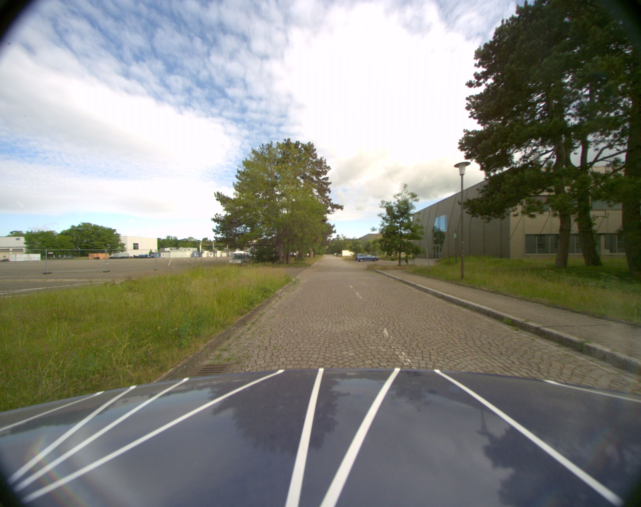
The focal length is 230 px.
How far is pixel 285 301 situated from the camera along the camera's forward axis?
851cm

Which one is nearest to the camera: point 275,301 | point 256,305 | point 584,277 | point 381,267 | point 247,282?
point 256,305

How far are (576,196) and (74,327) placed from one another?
628 inches

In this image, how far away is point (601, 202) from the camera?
8.20 metres

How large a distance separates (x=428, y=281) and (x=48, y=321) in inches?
534

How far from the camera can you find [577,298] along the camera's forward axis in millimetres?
6004

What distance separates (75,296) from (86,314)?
9.15 feet

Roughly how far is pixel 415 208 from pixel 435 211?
23759mm

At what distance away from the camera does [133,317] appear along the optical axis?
473 cm

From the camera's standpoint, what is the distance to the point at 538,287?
864 cm

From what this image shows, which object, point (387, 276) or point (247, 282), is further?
point (387, 276)

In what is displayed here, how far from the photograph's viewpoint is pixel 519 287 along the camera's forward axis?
8.21 m

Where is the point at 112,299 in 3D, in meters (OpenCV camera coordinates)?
(-5.93, 1.24, 6.39)

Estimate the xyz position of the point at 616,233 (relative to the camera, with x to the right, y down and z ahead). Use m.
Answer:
(11.46, -0.88, 8.74)

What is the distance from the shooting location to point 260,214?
25.2m

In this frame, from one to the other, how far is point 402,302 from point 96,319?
7.99m

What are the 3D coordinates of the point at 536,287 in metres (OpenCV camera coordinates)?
(8.28, 1.20, 8.69)

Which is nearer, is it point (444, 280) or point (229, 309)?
point (229, 309)

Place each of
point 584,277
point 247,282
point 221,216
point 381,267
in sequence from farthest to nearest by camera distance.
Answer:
point 221,216 → point 381,267 → point 584,277 → point 247,282

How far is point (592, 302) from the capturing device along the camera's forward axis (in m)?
5.59

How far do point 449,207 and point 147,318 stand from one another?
1573 inches

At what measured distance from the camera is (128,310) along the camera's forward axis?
498 cm

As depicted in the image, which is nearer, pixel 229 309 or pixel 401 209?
pixel 229 309
